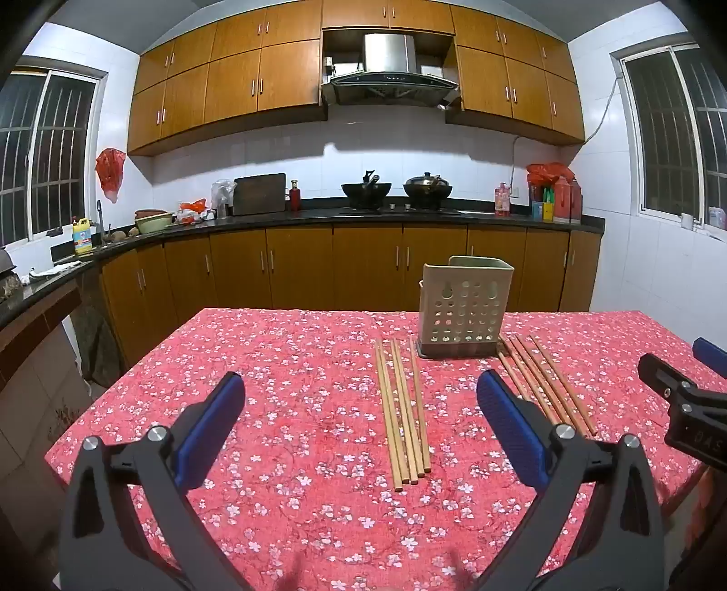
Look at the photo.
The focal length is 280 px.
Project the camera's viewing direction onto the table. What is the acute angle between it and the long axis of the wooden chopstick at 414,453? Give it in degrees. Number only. 0
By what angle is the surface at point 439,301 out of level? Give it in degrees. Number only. 88
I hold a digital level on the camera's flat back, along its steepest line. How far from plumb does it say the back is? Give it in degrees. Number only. 20
